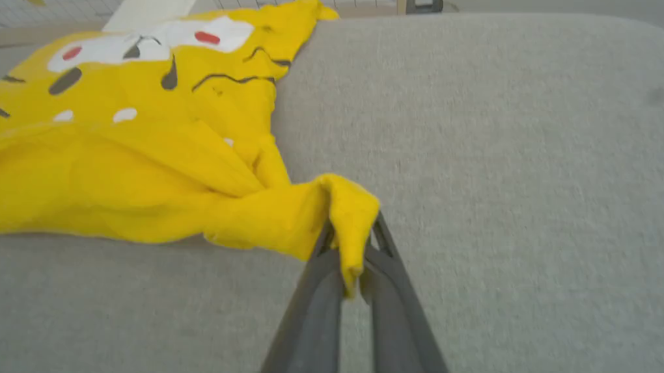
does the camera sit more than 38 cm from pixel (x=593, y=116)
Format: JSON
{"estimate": false}

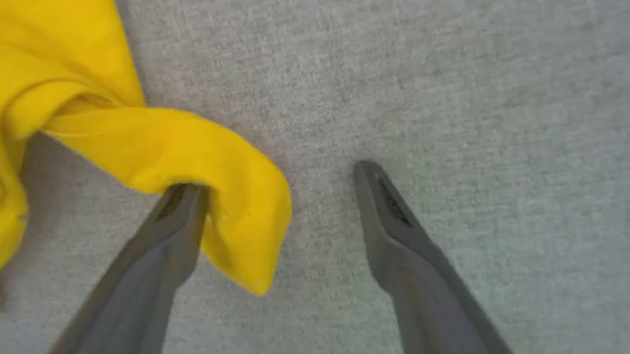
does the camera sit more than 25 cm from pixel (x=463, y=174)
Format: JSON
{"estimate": false}

